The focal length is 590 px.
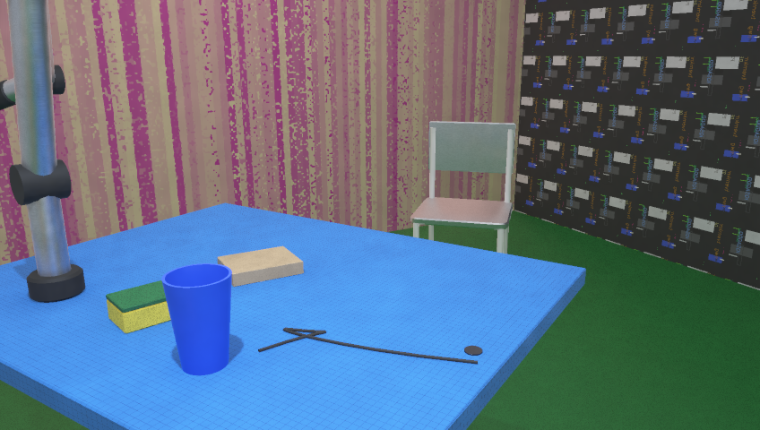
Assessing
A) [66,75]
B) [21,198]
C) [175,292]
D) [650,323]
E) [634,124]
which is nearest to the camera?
[175,292]

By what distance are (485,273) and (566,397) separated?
53.91 inches

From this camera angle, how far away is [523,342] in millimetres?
736

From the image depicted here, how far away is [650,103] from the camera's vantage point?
11.276ft

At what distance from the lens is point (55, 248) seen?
0.848 metres

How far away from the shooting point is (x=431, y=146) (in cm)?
297.4

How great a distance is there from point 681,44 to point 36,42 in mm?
3304

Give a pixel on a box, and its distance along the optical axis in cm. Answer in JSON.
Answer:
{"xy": [262, 265], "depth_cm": 93.3}

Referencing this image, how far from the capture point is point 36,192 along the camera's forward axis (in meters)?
0.812

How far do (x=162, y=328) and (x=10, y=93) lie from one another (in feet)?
2.180

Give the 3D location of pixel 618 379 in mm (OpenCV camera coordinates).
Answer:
(892, 614, 2219)

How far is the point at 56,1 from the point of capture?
2817mm

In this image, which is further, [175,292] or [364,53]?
[364,53]

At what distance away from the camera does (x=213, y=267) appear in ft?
2.247

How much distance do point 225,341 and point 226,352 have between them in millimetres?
15

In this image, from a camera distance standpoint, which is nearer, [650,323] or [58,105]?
[650,323]

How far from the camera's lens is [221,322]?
0.650 metres

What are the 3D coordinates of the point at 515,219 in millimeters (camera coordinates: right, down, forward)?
(993, 30, 4349)
